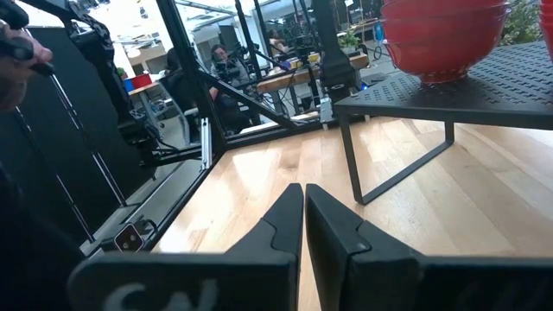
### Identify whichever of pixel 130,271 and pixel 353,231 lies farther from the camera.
Pixel 353,231.

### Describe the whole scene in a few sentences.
A black two-fingered gripper points out over a light wooden tabletop, with a black metal stand and red dishware on the right. Black framing and robot equipment stand at the left and along the far edge of the table. Behind them is a busy workshop or lab with people and more equipment.

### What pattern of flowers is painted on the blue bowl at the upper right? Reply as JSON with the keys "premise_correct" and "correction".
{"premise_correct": false, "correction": "The bowl at the upper right is red, not blue, and no painted flowers are visible on it."}

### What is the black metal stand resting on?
The black metal stand is resting on the light wooden tabletop.

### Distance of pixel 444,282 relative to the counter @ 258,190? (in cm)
Around 52.2 cm.

